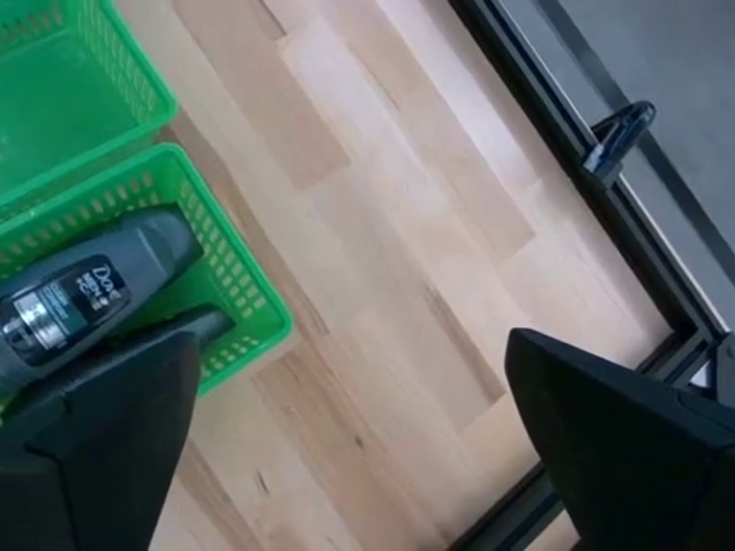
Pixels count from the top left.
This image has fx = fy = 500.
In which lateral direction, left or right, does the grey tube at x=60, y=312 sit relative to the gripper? left
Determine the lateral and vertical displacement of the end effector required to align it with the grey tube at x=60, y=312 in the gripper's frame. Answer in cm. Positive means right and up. (-11.7, -3.1)
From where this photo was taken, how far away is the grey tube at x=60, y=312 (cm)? 20.6
